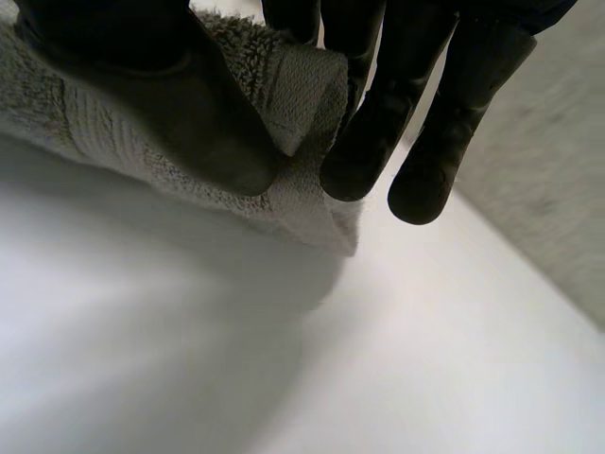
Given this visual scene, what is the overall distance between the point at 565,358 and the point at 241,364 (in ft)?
1.21

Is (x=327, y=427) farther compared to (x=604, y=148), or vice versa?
(x=604, y=148)

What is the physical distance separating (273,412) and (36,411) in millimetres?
95

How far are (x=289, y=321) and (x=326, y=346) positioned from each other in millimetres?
27

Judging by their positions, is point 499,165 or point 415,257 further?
point 499,165

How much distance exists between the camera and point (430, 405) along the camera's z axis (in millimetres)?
231

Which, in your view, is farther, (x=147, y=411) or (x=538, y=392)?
(x=538, y=392)

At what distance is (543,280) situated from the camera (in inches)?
20.72

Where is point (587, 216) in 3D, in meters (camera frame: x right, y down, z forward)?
(0.391, -0.011, 0.501)

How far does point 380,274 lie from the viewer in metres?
0.31

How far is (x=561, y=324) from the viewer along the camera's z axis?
17.40 inches

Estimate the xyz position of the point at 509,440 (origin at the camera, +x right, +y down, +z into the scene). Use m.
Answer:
(0.140, 0.145, 0.247)

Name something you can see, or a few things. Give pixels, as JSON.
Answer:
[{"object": "towel", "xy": [303, 86]}]

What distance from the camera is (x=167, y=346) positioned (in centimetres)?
17.0

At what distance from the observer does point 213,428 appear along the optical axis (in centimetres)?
15.4

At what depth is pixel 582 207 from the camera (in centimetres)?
50.3

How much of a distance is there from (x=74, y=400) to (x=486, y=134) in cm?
60.8

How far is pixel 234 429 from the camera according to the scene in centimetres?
15.9
